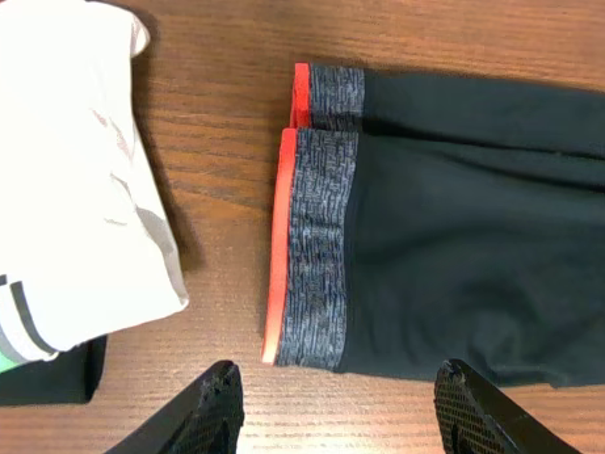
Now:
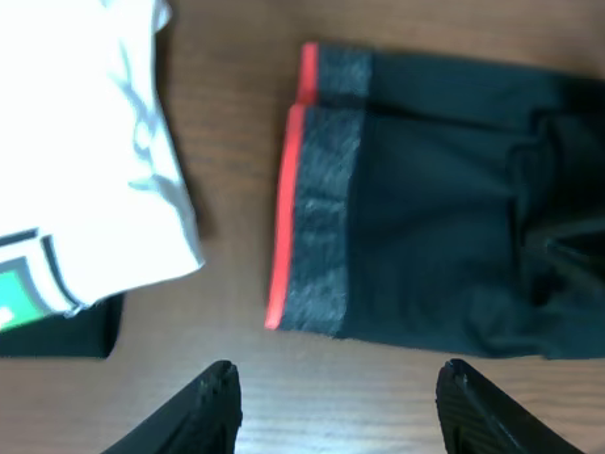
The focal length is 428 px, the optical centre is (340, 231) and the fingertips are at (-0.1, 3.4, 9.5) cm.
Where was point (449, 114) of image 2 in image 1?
[449, 132]
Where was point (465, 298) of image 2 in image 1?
[469, 325]
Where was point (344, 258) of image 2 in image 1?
[343, 288]
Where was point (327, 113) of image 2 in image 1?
[321, 135]
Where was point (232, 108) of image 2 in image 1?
[219, 131]
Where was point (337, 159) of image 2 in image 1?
[333, 183]
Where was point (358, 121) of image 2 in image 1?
[354, 143]
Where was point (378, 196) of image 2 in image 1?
[377, 219]
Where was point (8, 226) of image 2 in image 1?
out of view
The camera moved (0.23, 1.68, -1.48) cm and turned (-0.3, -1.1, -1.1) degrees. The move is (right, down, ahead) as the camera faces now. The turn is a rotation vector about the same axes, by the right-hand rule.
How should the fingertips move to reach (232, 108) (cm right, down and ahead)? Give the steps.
In image 1: (219, 131)
Lens distortion: small
Without the rotation = (219, 131) rotated by (0.3, 1.1, 1.1) degrees = (230, 127)
Parallax in y = 127 − 108 = 19 px
Pixels from centre = 127 − 231 = -104 px
Depth = (focal length × move down − pixels from centre × move ahead) / parallax = (428 × 1.68 − (-104) × (-1.48)) / 19 = (719.04 − 153.92) / 19 = 565.12 / 19 = 29.7 cm
Right of the camera = (x − centre x) × depth / focal length = (232 − 340) × 29.7 / 428 = -7.5 cm
Down from the camera = (y − centre y) × depth / focal length = (108 − 231) × 29.7 / 428 = -8.5 cm
From the fingertips = (right, down, depth) − fingertips = (-7.5, -8.5, 29.7) − (-0.1, 3.4, 9.5) = (-7.4, -11.9, 20.2) cm
Is that point where the fingertips would close? no
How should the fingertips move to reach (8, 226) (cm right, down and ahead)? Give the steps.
In image 1: out of view, so can't triangulate
Depth by eye ≈ 21.0 cm
Right of the camera ≈ -16.6 cm
Down from the camera ≈ -0.3 cm
From the fingertips = (right, down, depth) − fingertips = (-16.6, -0.3, 21.0) − (-0.1, 3.4, 9.5) = (-16.5, -3.7, 11.5) cm
Is that point where the fingertips would close? no
